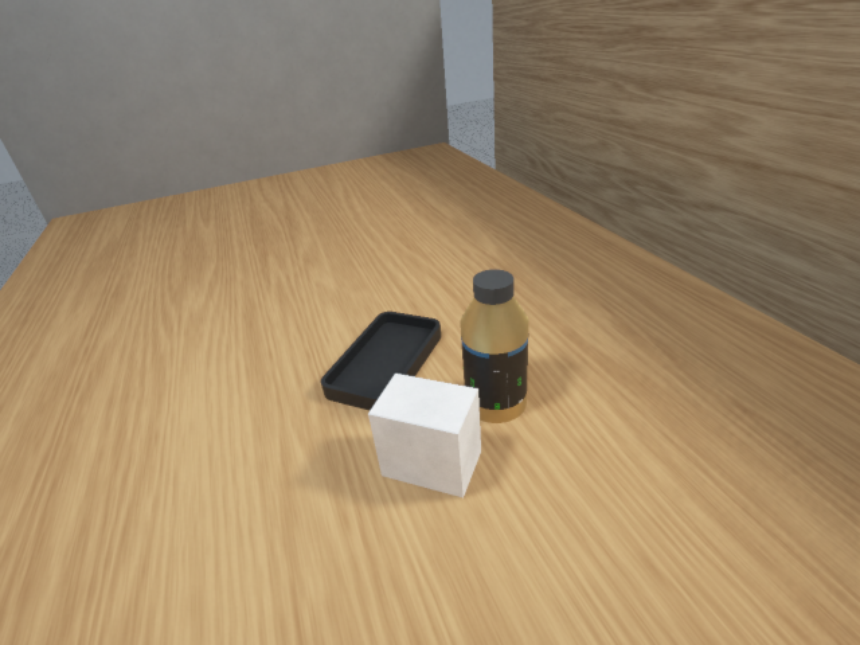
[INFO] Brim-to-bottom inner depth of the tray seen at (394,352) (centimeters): 1 centimetre
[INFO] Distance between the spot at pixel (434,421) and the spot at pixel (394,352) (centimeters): 18 centimetres
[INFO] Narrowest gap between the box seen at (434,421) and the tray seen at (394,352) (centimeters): 3 centimetres
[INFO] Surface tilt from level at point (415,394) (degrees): 0°
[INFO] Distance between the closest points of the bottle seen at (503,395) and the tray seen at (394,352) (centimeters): 6 centimetres
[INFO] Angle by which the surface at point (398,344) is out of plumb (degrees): 90°
